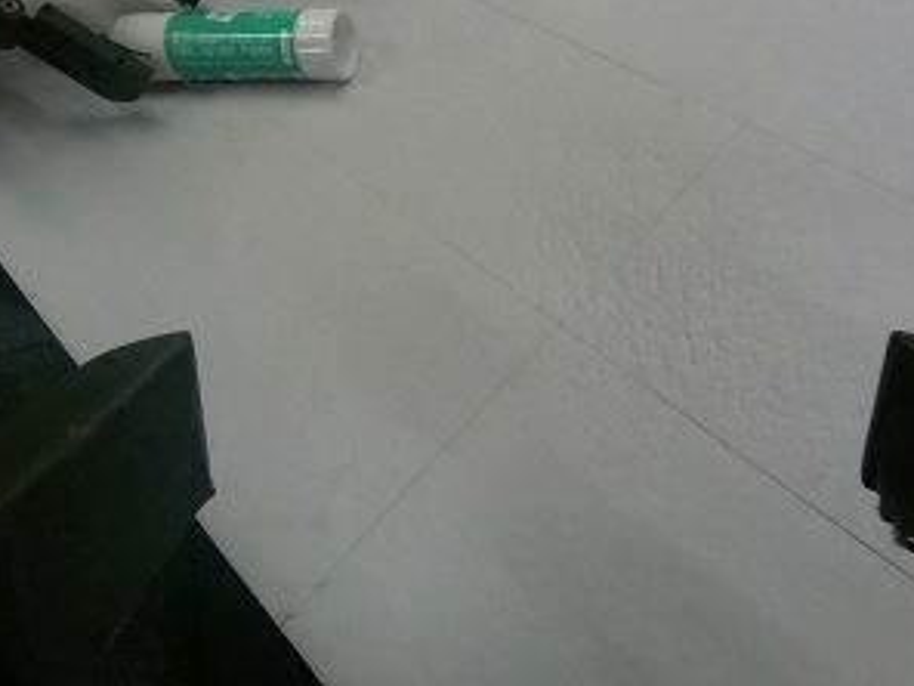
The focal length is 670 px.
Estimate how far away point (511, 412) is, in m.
0.185
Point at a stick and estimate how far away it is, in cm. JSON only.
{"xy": [242, 41], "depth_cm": 24.9}
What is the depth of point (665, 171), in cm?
21.2
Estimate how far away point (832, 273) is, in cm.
18.6
